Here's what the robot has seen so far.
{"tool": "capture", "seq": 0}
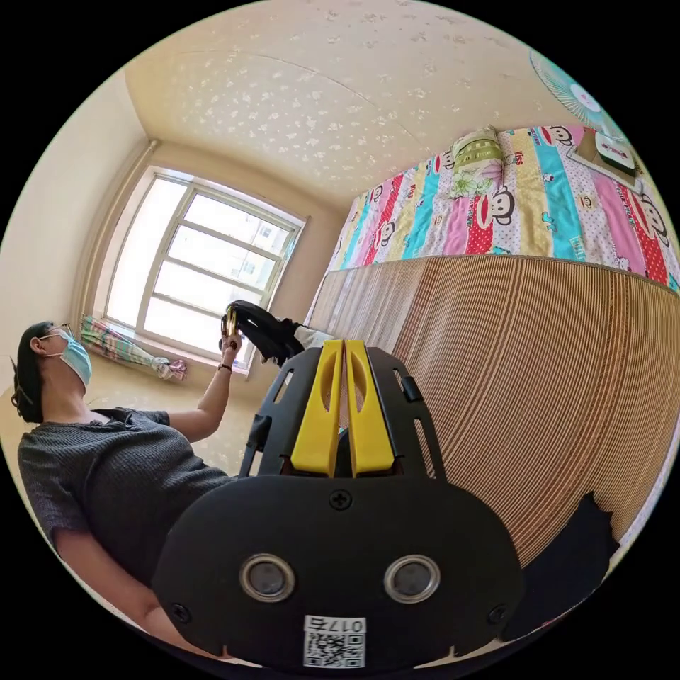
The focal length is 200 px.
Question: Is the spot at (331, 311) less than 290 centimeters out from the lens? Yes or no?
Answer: Yes.

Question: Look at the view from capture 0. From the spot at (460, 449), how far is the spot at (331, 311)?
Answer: Straight line: 101.2 centimeters.

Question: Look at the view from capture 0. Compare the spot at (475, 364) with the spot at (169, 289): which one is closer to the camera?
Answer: The spot at (475, 364) sits closer.

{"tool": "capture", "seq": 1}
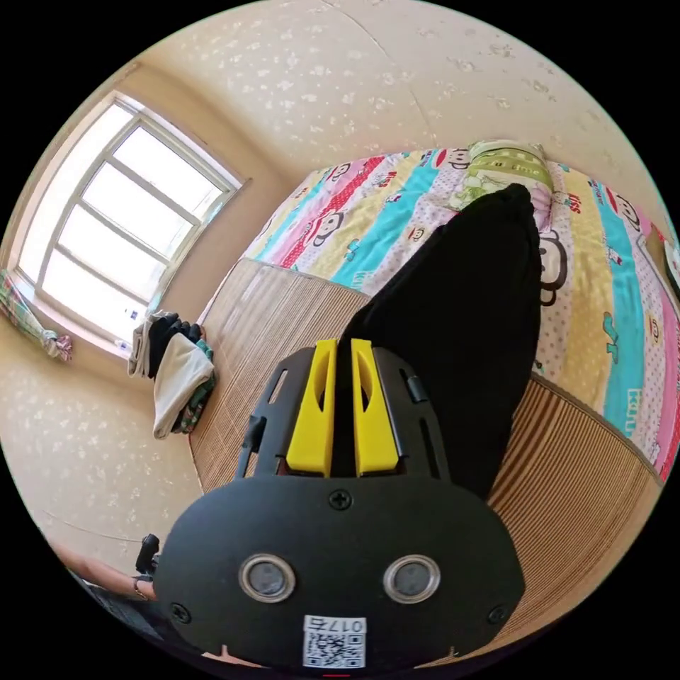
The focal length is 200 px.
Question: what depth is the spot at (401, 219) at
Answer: That's 42.6 centimeters.

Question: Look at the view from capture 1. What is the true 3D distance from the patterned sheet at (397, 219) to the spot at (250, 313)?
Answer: Close to 55.7 centimeters.

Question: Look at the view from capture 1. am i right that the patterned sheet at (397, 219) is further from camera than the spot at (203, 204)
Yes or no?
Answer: No.

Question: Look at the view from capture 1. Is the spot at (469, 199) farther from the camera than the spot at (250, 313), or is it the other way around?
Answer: The spot at (250, 313) is farther.

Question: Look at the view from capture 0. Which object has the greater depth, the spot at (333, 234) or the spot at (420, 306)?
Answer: The spot at (333, 234), I'd say.

